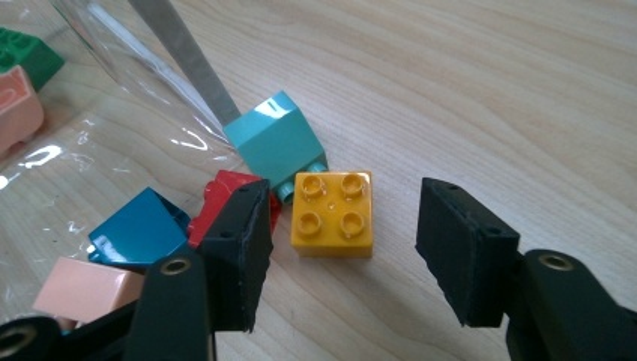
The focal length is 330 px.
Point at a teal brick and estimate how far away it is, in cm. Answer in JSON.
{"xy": [272, 140], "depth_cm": 13.6}
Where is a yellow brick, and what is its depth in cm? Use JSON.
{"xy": [334, 212], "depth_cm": 12.7}
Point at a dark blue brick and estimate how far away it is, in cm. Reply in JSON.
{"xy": [141, 227], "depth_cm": 12.2}
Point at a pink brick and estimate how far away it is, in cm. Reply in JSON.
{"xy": [83, 289], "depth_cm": 11.4}
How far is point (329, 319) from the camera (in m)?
0.128
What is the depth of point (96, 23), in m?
0.235
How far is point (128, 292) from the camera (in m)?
0.116
